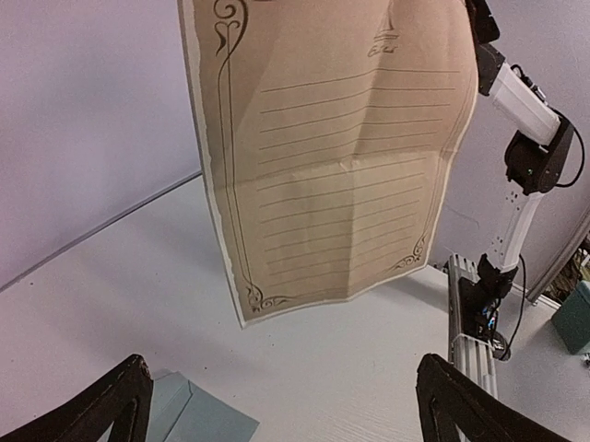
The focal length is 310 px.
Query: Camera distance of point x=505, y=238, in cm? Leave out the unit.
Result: 49.5
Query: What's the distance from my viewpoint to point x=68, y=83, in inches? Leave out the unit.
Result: 14.4
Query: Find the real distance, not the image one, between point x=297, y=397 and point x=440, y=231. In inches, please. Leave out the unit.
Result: 23.6
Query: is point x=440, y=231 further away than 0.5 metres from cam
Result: yes
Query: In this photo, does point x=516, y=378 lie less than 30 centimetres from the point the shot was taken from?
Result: no
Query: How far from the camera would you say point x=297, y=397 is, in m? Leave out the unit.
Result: 0.387
